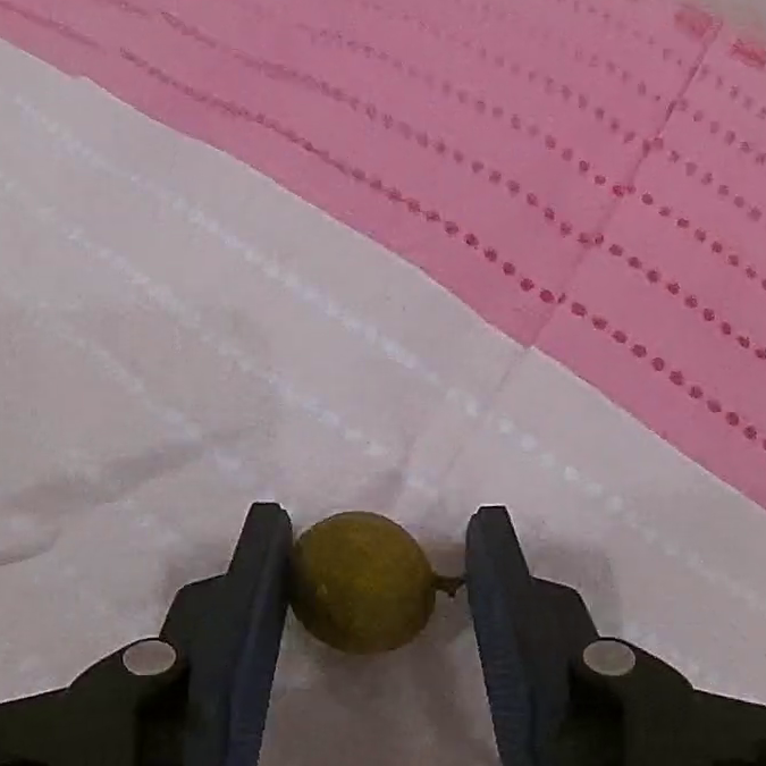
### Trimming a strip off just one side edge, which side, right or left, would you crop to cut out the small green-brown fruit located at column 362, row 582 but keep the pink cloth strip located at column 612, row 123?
Left

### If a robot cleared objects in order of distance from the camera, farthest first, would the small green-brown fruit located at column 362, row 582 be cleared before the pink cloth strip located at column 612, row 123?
No

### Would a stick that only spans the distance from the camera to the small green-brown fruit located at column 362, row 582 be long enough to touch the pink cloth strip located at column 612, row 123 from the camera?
No

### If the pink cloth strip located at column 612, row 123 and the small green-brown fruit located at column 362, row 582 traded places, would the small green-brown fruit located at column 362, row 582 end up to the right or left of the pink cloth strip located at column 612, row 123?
Right

